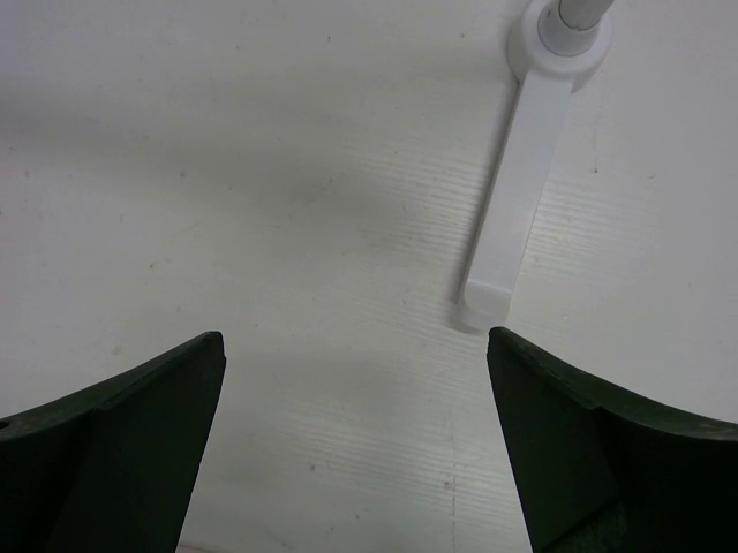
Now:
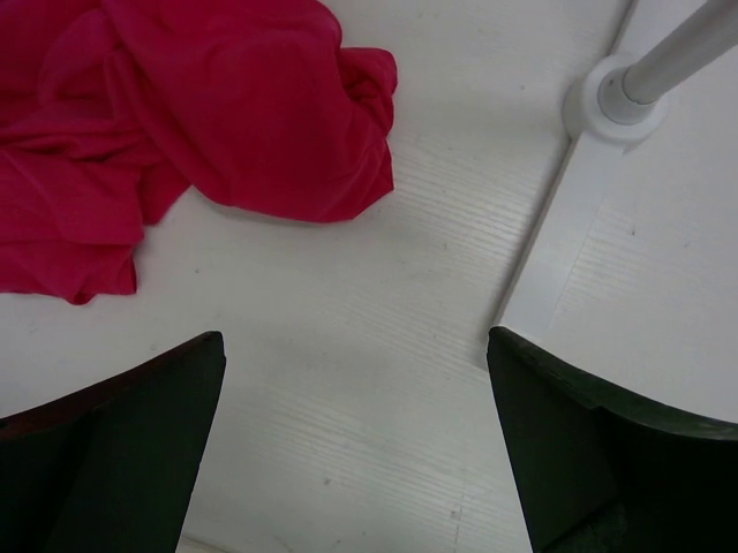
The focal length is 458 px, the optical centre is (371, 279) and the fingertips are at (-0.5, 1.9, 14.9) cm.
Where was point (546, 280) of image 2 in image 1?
[510, 230]
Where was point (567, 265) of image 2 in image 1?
[530, 212]
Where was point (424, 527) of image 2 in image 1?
[419, 502]
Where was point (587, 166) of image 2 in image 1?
[536, 108]
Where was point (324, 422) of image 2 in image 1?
[302, 405]
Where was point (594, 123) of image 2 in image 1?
[539, 60]
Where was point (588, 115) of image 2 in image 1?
[532, 53]
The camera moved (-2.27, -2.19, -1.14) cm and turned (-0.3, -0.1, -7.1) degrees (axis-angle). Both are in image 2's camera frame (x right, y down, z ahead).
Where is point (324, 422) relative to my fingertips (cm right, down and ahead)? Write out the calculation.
Same point in image 1: (302, 405)
Lens distortion: small
Without the rotation = (302, 405) rotated by (0.3, 0.1, 7.1) degrees = (288, 393)
Disparity in x = 288 - 324 = -36 px
Pixels from centre = 288 - 371 = -83 px
Depth = (focal length * move right - pixels from centre * move ahead) / disparity = (458 * (-2.27) - (-83) * (-1.14)) / (-36) = (-1039.66 - 94.62) / (-36) = -1134.28 / (-36) = 31.5 cm
Right of the camera = (x - centre x) * depth / focal length = (324 - 371) * 31.5 / 458 = -3.2 cm
Down from the camera = (y - centre y) * depth / focal length = (422 - 279) * 31.5 / 458 = 9.8 cm
Offset = (right, down, depth) - fingertips = (-3.2, 9.8, 31.5) - (-0.5, 1.9, 14.9) = (-2.7, 7.9, 16.6) cm
Between the fingers? no
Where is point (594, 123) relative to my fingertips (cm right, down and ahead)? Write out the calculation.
Same point in image 1: (539, 60)
Lens distortion: small
Without the rotation = (539, 60) rotated by (0.3, 0.1, 7.1) degrees = (566, 79)
Disparity in y = 79 - 123 = -44 px
Pixels from centre = 79 - 279 = -200 px
Depth = (focal length * move down - pixels from centre * move ahead) / disparity = (458 * (-2.19) - (-200) * (-1.14)) / (-44) = (-1003.02 - 228) / (-44) = -1231.02 / (-44) = 28.0 cm
Right of the camera ~ 13.8 cm
Down from the camera ~ -9.7 cm
Offset = (right, down, depth) - fingertips = (13.8, -9.7, 28.0) - (-0.5, 1.9, 14.9) = (14.3, -11.6, 13.1) cm
Between the fingers? no
